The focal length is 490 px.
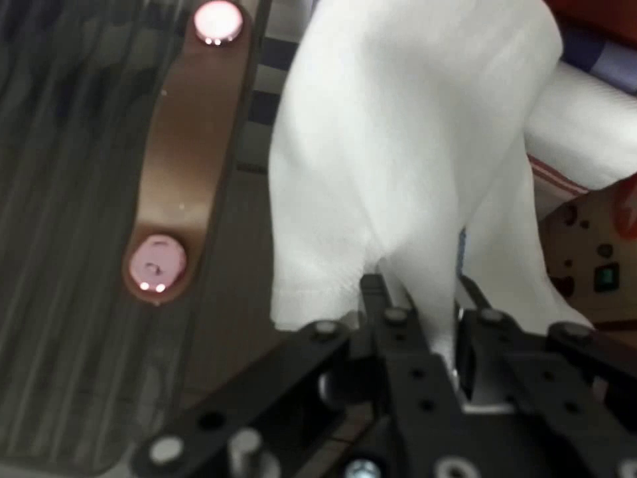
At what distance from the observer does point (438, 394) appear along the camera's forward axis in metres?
0.09

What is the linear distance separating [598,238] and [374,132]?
196 mm

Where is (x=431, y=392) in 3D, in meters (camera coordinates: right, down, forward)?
(0.021, 0.029, 0.092)

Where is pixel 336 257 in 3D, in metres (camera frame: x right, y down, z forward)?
(0.006, 0.006, 0.161)

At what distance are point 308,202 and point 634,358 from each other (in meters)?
0.10

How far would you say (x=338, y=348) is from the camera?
11.4 cm

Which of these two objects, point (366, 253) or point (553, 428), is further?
point (366, 253)

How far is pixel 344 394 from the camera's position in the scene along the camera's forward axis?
0.12 m

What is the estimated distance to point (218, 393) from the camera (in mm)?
97

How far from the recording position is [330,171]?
157mm

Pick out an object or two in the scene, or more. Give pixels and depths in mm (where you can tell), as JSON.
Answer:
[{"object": "white cloth", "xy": [600, 126], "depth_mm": 219}, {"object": "closed leaf", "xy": [30, 233]}]

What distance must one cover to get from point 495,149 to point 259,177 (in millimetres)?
295

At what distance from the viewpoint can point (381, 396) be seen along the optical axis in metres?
0.11

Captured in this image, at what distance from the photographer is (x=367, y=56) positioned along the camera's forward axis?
14.8 centimetres

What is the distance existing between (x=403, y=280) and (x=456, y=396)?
0.06 meters

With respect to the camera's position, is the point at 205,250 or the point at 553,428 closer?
the point at 553,428

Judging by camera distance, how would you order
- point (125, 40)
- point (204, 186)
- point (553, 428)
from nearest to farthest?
point (553, 428)
point (204, 186)
point (125, 40)

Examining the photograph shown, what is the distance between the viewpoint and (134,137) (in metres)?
0.32
